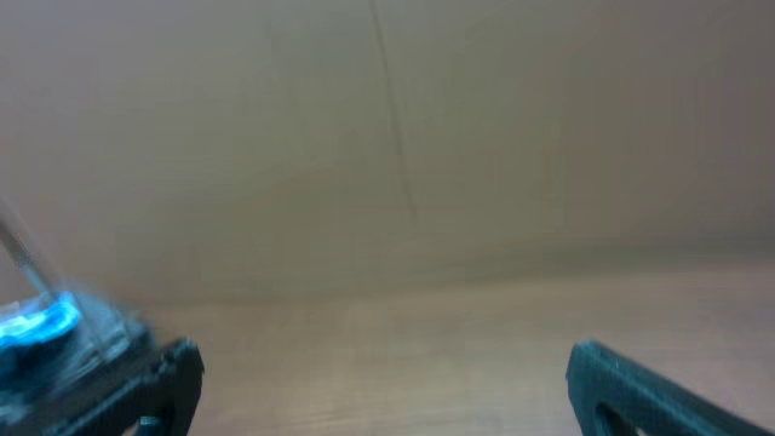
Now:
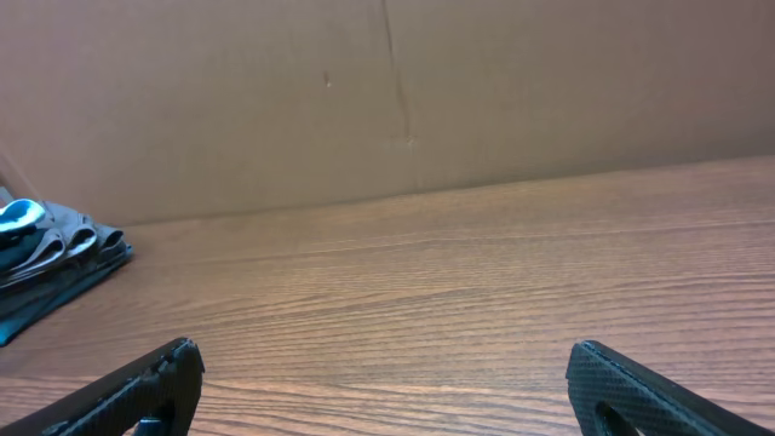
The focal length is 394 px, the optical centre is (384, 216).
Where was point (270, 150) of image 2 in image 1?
[287, 237]
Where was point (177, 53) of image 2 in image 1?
[201, 155]
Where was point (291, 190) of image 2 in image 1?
[306, 270]
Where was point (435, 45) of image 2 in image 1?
[441, 153]
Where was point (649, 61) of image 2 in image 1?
[635, 168]
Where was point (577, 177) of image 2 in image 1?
[572, 264]
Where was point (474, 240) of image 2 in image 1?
[481, 337]
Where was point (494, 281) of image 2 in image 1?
[503, 389]
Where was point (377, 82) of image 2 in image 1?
[388, 183]
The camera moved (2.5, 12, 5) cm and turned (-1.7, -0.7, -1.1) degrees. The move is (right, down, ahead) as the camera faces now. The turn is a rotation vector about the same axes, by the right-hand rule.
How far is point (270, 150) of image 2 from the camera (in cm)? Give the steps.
Same point in image 1: (287, 237)
Lens distortion: small
Without the rotation = (287, 237) rotated by (1.7, 0.7, 1.1) degrees = (292, 223)
Parallax in y = 223 − 150 = 73 px
Pixels from centre = 223 − 216 = 7 px
Depth = (focal length × move down − pixels from centre × move ahead) ÷ parallax = (394 × 12 − 7 × 5) ÷ 73 = (4728 − 35) ÷ 73 = 4693 ÷ 73 = 64.3 cm
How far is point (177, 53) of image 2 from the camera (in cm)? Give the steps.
Same point in image 1: (201, 155)
Lens distortion: small
Without the rotation = (201, 155) rotated by (1.7, 0.7, 1.1) degrees = (207, 140)
Parallax in y = 140 − 53 = 87 px
Pixels from centre = 140 − 216 = -76 px
Depth = (focal length × move down − pixels from centre × move ahead) ÷ parallax = (394 × 12 − (-76) × 5) ÷ 87 = (4728 − (-380)) ÷ 87 = 5108 ÷ 87 = 58.7 cm
